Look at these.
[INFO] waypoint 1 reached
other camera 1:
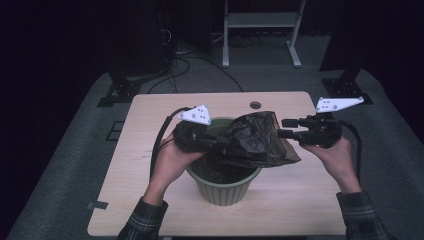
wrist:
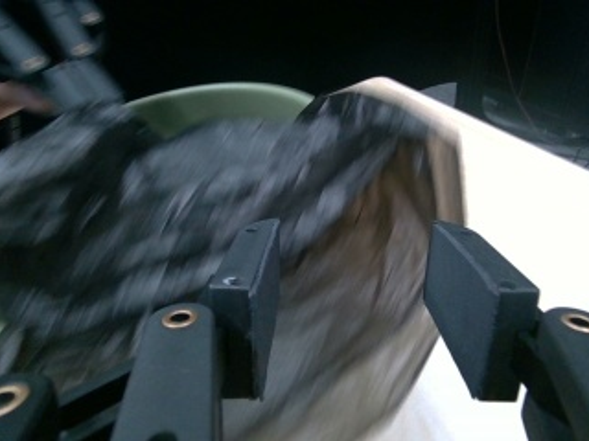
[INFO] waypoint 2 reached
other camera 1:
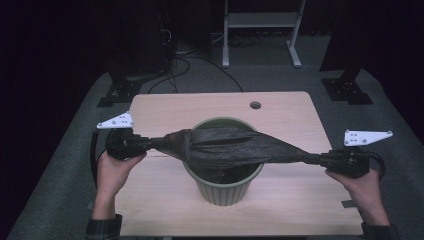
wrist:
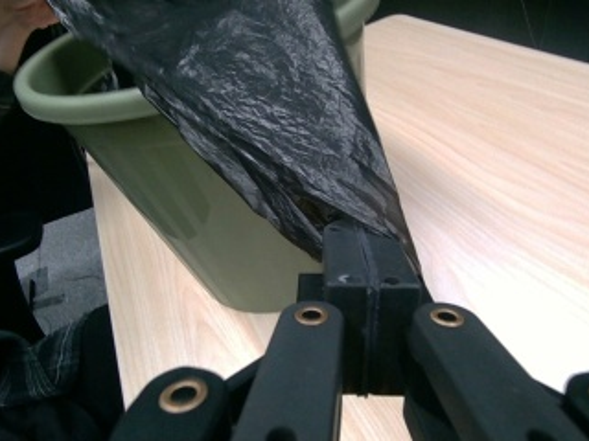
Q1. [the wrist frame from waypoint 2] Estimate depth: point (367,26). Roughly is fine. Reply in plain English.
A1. That's 73cm.

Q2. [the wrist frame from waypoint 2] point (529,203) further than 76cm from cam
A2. no

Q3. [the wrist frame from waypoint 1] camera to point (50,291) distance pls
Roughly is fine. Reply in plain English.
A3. Depth: 14cm.

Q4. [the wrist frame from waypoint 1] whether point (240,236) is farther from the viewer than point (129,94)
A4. no

